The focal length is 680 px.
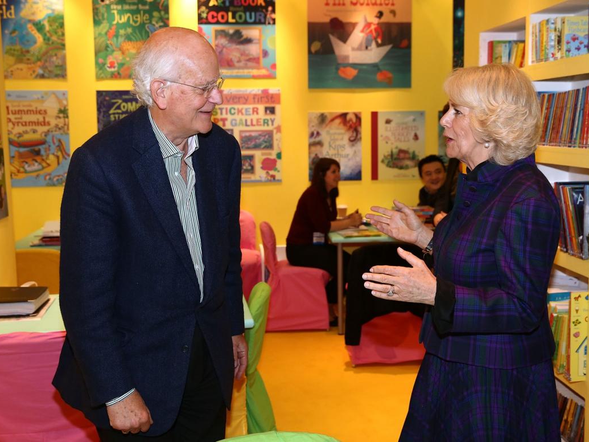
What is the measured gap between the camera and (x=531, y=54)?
3.57 metres

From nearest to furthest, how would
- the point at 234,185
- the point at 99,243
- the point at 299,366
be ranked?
the point at 99,243 → the point at 234,185 → the point at 299,366

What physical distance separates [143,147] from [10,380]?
1104 mm

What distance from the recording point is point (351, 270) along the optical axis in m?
5.17

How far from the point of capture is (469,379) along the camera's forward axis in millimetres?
1998

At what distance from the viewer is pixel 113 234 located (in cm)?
184

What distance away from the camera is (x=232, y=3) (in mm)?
6798

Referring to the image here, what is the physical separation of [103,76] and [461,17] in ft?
12.3

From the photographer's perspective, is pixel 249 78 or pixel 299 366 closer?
pixel 299 366

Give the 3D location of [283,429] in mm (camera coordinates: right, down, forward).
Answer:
(-69, 1267, 4112)

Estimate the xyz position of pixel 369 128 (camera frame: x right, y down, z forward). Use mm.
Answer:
(788, -970, 7077)

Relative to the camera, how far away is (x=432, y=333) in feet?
6.90

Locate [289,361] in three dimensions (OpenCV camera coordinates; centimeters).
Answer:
(-4, 110, 528)

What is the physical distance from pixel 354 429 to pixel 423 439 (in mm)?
2021

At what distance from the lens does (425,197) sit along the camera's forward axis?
6.71 meters

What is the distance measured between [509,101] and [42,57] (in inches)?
227

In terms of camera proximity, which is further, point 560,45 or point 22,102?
point 22,102

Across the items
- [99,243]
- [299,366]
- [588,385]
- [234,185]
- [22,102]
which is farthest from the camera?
[22,102]

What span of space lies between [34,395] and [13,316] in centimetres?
77

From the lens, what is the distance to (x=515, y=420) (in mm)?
1992

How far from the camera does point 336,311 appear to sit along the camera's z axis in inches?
252

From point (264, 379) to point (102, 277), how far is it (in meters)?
3.24

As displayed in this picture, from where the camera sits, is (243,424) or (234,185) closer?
(234,185)
